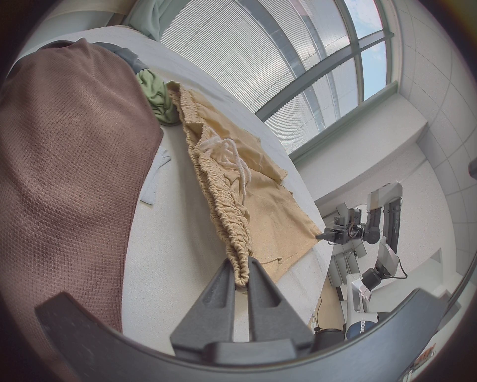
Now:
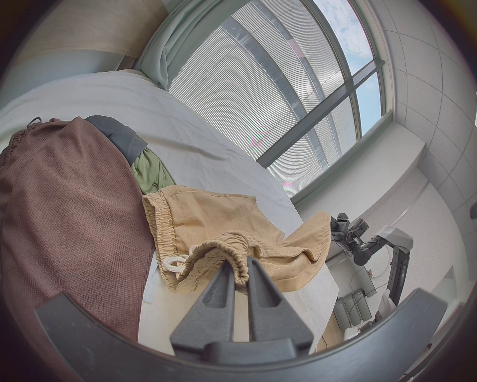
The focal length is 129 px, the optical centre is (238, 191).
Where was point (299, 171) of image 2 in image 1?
[298, 127]
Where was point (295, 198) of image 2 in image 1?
[292, 155]
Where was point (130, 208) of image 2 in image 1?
[136, 106]
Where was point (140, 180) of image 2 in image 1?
[145, 87]
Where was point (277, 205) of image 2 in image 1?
[277, 153]
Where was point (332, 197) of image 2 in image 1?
[329, 157]
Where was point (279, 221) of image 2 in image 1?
[280, 166]
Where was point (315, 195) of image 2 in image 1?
[313, 154]
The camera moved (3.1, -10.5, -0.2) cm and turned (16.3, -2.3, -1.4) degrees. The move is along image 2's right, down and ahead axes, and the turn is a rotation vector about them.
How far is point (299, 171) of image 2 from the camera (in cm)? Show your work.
Match in image 1: (298, 127)
Lens distortion: too large to triangulate
Depth ≈ 177.8 cm
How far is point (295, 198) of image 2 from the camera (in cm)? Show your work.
Match in image 1: (292, 155)
Lens distortion: small
Corrected for the turn = (292, 155) rotated by (-16.3, 2.3, 1.4) degrees = (297, 194)
Disparity in y = 194 - 198 = -4 px, too small to triangulate
Depth ≈ 208.7 cm
